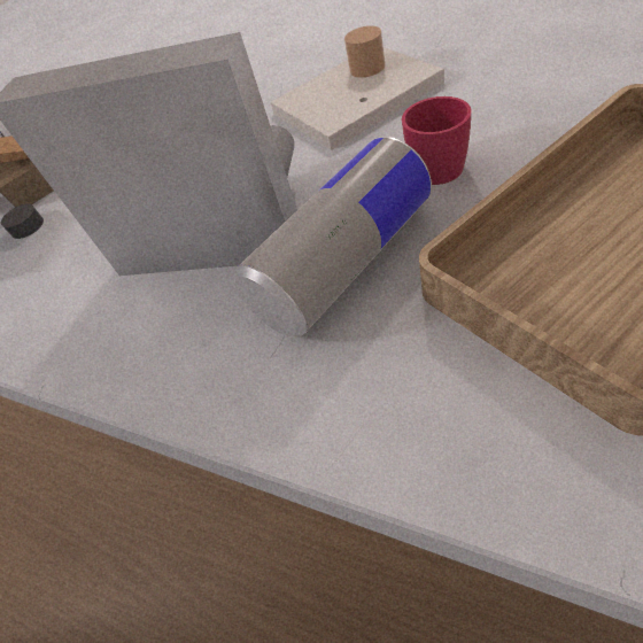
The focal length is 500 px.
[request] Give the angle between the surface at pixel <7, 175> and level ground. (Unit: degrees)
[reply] 1
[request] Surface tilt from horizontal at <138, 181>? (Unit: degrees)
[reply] 90
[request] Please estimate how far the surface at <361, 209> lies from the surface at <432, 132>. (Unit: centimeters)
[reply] 8.4
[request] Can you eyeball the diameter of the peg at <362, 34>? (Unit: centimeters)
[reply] 3.3
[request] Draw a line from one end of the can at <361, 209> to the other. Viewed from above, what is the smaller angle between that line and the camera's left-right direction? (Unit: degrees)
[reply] 50
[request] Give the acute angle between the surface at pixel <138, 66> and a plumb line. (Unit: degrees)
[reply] 90
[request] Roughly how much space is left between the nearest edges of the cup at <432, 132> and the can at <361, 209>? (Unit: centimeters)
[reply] 1.9
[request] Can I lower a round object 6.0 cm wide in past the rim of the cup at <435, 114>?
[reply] No
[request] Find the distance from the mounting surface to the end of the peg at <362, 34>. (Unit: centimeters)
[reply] 3.0
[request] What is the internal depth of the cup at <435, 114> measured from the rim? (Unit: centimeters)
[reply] 3.8
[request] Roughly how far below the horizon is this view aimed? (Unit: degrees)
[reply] 50
